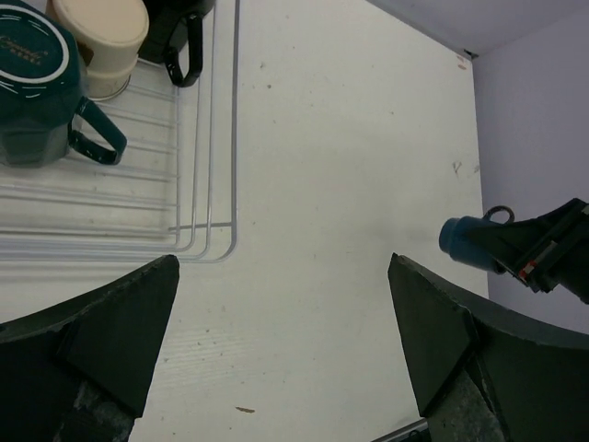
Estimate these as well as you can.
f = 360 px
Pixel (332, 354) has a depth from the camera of 48.9 centimeters.
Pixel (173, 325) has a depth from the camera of 37.1 centimeters.
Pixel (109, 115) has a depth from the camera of 35.4 centimeters.
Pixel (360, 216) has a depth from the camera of 54.7 centimeters.
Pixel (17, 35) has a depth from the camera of 20.6 centimeters.
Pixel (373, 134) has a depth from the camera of 58.3 centimeters.
